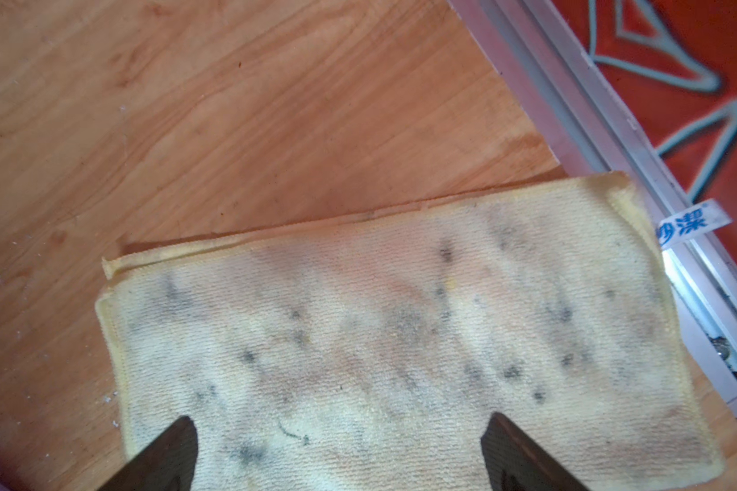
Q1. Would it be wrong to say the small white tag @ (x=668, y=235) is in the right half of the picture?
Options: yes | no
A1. no

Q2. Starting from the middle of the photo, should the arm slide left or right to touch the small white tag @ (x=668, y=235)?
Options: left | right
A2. right

